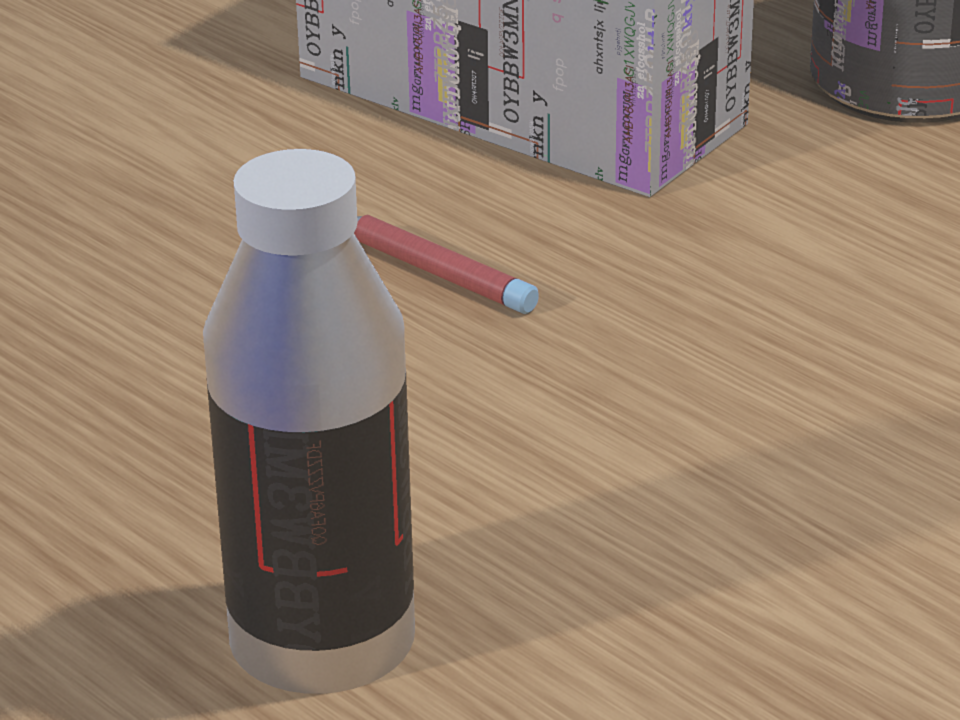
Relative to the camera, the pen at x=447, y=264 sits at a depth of 88.2 centimeters.
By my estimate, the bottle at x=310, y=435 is 66.8 centimeters from the camera.
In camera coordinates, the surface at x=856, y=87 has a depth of 97.2 centimeters.
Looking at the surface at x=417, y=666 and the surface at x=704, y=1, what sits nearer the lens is the surface at x=417, y=666.
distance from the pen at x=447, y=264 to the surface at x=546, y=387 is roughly 6.9 centimeters
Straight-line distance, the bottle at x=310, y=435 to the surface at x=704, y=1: 31.2 centimeters.
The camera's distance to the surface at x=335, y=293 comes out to 65.8 centimeters.
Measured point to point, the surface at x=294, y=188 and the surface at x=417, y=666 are 14.7 centimeters apart.
